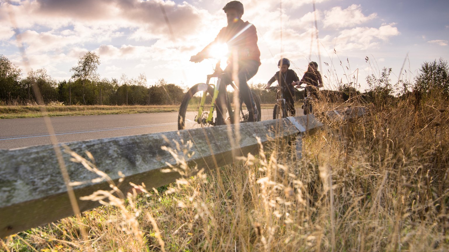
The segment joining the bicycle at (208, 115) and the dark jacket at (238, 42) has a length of 1.11 meters.
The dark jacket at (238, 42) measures 0.56 meters across.
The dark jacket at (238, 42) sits 4.18 meters from the camera.
